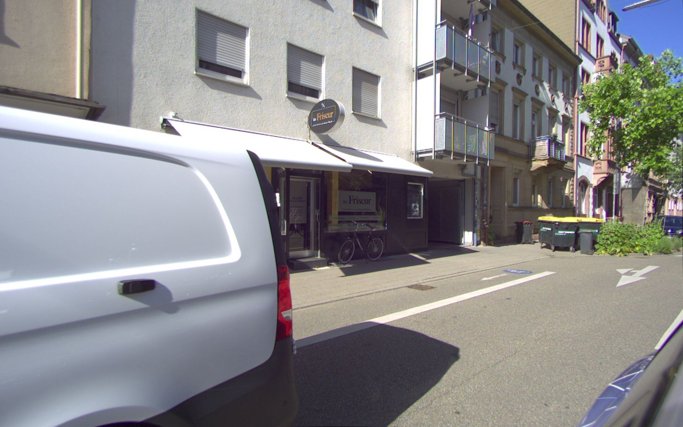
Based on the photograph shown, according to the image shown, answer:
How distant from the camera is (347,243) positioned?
9.93 m

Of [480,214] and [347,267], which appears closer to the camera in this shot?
[347,267]

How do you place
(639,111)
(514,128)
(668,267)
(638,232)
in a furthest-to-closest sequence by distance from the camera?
(514,128)
(639,111)
(638,232)
(668,267)

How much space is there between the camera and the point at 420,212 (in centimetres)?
1261

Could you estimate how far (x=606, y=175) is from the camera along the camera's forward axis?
83.4 ft

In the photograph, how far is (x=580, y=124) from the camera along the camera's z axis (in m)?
23.1

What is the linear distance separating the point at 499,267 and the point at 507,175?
7956mm

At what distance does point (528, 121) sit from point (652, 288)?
13.0 meters

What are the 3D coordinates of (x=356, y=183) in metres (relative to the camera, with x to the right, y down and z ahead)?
(0.72, -0.92, 12.83)

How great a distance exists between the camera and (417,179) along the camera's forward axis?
482 inches

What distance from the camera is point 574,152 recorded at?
22606mm

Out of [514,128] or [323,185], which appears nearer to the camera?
[323,185]

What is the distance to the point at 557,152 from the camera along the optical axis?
18097 mm

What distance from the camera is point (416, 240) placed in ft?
40.0

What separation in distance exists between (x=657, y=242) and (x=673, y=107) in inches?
197

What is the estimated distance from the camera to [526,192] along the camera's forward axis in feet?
59.1

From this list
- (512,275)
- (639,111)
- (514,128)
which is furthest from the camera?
(514,128)

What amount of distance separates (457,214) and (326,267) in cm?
828

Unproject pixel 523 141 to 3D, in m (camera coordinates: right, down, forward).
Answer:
(9.40, -3.30, 17.81)

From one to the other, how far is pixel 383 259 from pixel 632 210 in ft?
111

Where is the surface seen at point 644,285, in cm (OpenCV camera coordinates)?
(640, 153, 736)

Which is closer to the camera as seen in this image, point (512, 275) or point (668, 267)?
point (512, 275)

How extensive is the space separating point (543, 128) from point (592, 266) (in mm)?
11649
